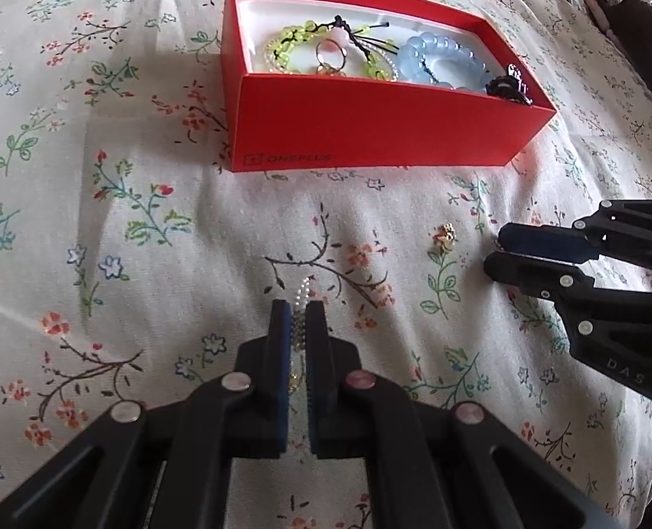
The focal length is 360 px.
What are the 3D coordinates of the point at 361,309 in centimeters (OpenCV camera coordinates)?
(1.4, 1.9, 14.4)

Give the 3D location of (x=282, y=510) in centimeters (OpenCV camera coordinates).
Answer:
(-1.3, 8.9, 10.4)

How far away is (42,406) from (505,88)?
0.247m

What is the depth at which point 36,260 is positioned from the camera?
0.107 metres

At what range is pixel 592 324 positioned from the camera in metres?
0.117

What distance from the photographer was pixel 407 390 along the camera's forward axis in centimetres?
13.7

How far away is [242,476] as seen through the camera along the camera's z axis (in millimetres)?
106

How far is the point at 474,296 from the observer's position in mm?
164

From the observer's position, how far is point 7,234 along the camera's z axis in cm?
10.5

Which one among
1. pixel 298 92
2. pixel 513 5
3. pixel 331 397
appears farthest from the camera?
pixel 513 5

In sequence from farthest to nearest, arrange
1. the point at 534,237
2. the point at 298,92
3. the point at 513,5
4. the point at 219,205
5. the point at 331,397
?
1. the point at 513,5
2. the point at 534,237
3. the point at 219,205
4. the point at 298,92
5. the point at 331,397

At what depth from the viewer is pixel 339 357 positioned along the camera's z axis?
0.091 m

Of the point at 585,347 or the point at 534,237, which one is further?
the point at 534,237

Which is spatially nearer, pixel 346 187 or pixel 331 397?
pixel 331 397

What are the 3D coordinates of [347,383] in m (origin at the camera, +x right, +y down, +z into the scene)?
(0.005, 0.027, 0.078)

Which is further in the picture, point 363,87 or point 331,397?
point 363,87

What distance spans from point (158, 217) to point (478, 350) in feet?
0.504

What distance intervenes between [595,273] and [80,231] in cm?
29.3

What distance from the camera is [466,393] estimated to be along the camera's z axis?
0.143 m

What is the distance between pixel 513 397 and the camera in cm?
14.9

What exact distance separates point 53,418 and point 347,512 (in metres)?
0.112

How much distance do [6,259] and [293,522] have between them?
15.2 centimetres

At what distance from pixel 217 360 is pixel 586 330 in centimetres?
14.8
